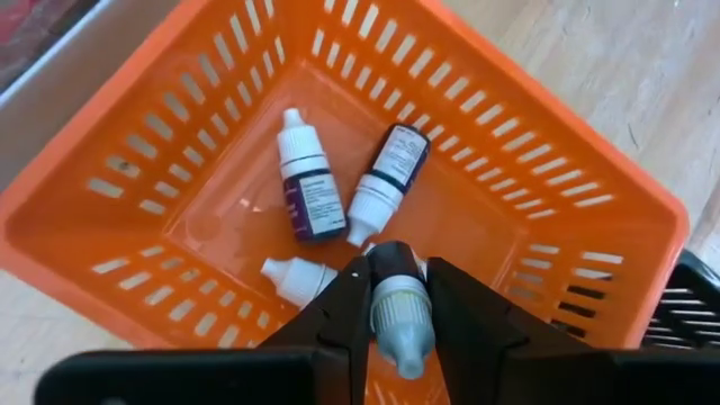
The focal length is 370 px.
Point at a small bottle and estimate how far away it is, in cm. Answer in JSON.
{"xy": [313, 201], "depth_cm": 12.9}
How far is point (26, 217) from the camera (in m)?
0.080
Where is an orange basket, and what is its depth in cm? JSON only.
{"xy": [146, 223], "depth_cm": 12.2}
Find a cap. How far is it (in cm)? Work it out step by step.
Position in the image: (300, 277)
Opposite edges: (285, 298), (304, 260)
Apparent span = sqrt((304 - 285)^2 + (298 - 260)^2) = 42 px
Physical span ≈ 1.5 cm
Depth = focal length * physical span / apparent span = 370 * 1.5 / 42 = 13.2 cm
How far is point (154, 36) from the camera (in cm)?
8.5
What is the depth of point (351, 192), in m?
0.149
